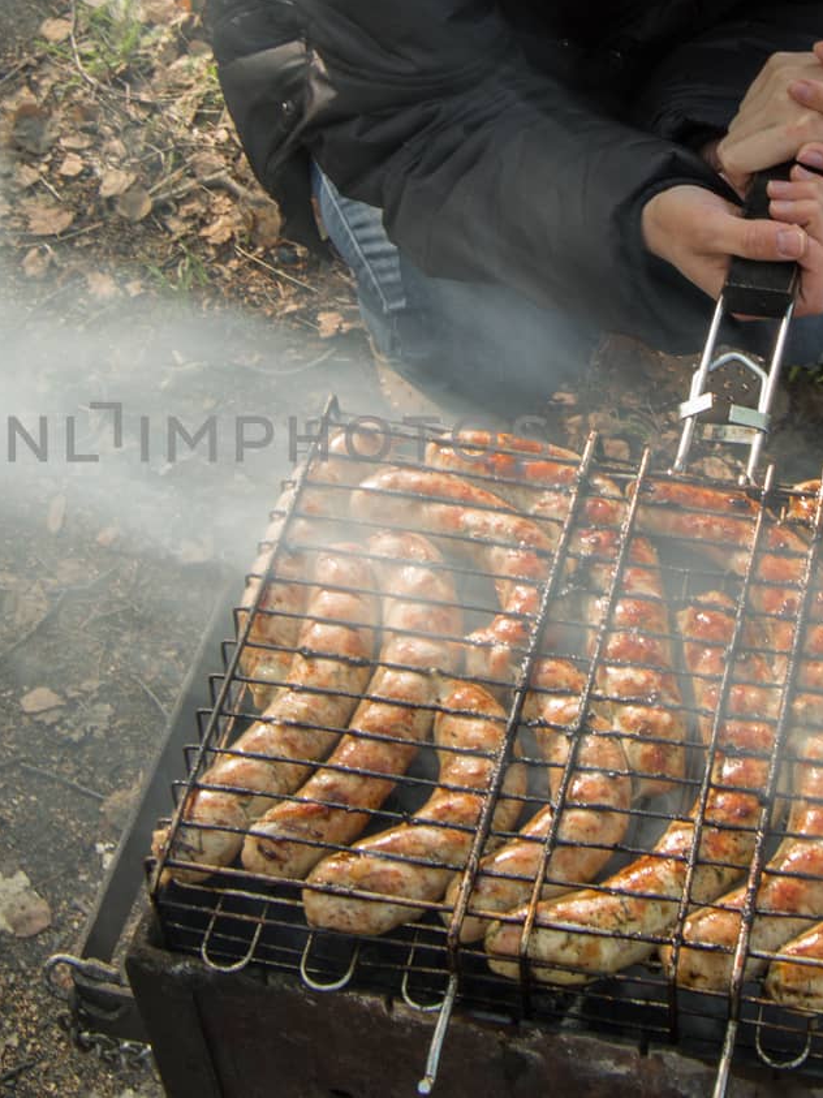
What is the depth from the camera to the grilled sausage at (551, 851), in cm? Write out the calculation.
Edges: (616, 738), (461, 942)
True size across the line of sight ≈ 38.4 cm
Size in the image = √((616 − 461)² + (942 − 738)²) = 256 px
Focal length ≈ 1560 px
Depth = focal length × true size ÷ size in the image = 1560 × 38.4 ÷ 256 = 234.0 cm
